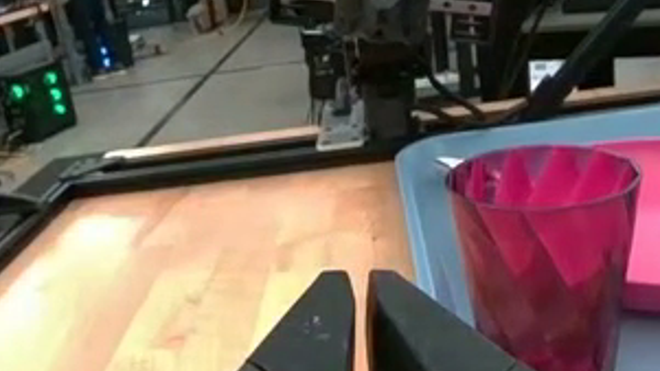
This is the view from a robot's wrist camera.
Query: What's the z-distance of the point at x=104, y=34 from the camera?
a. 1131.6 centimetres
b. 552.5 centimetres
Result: b
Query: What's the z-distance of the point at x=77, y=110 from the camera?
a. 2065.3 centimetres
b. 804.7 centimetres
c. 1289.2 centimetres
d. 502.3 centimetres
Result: d
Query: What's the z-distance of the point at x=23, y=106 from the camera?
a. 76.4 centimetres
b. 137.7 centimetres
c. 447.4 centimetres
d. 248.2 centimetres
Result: c
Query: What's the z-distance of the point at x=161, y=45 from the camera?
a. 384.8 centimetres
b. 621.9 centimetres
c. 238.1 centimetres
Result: b
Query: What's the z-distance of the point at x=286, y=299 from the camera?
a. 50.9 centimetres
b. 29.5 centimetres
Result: a
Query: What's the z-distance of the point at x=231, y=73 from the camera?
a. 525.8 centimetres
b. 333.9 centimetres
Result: a
